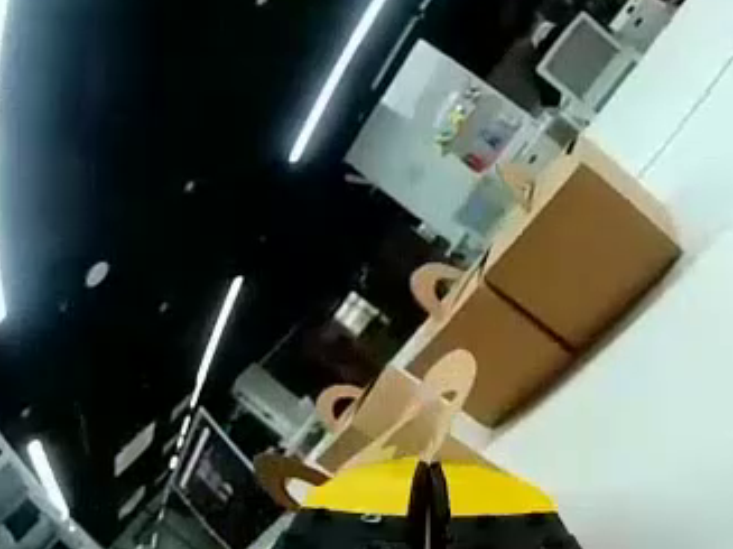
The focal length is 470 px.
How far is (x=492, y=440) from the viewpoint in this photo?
318 mm

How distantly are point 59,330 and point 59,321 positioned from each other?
0.099 m

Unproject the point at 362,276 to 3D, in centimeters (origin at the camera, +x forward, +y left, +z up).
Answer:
(526.3, 5.0, -2.5)

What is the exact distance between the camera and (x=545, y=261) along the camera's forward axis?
10.39 inches

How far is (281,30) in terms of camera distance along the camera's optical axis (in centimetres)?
277.7

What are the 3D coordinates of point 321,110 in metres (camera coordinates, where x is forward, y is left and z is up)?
(4.188, 0.438, 1.501)

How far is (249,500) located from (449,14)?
204.03 inches

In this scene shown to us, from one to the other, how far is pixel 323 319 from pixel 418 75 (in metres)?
2.766

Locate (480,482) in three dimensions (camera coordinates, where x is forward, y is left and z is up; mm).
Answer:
(95, -24, -46)

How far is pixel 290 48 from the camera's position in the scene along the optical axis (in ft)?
9.908

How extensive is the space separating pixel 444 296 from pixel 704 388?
230 mm

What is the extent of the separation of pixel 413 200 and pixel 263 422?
314.7 centimetres

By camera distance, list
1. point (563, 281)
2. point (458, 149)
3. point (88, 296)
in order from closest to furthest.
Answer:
point (563, 281), point (88, 296), point (458, 149)

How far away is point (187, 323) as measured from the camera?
472.6cm

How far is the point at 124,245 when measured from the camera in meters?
3.019

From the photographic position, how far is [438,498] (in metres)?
0.097

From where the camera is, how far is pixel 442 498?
9.3 cm

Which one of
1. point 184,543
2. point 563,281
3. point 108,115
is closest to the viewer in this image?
point 563,281

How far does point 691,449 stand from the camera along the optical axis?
0.133 meters

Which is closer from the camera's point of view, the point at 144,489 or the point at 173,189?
the point at 173,189

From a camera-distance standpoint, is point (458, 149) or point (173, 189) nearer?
point (173, 189)

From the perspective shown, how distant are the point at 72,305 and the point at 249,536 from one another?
9.250ft

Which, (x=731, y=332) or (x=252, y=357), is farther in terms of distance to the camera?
(x=252, y=357)
